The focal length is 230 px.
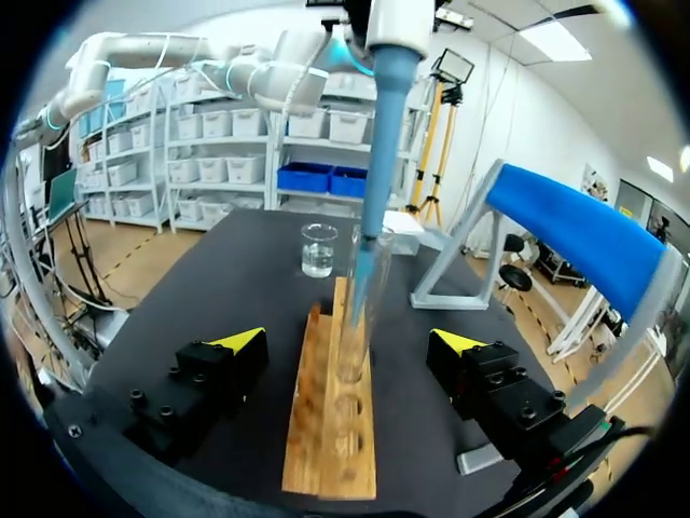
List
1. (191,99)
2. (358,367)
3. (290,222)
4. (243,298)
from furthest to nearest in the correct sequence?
(191,99) → (290,222) → (243,298) → (358,367)

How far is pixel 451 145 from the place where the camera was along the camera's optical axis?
81.04 inches

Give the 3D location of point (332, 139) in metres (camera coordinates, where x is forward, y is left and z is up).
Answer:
(1.547, 0.127, 0.833)

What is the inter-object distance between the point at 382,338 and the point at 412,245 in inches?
11.20

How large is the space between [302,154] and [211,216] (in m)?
1.078

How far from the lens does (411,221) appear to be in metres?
0.567

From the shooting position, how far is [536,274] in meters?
2.235

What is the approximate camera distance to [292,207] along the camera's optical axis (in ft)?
6.640

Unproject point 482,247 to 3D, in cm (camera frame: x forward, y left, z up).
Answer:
(245.2, -162.4, 5.3)

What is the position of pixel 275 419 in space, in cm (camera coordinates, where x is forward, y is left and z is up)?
(18.1, 7.7, -17.4)

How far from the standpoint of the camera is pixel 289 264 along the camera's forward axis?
43.9 cm

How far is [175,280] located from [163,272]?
5.158 feet

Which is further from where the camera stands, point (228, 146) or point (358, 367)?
point (228, 146)

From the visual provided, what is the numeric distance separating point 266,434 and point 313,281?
276mm

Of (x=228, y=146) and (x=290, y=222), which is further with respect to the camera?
(x=228, y=146)

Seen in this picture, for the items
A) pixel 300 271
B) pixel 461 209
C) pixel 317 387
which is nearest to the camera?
pixel 317 387

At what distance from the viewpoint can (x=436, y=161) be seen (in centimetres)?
210.7

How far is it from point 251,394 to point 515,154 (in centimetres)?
315.4

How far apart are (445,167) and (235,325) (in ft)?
8.059

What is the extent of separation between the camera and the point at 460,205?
236.8 cm

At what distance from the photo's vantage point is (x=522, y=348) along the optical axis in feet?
0.959

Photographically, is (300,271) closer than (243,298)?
No

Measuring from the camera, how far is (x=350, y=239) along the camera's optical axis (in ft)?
1.904
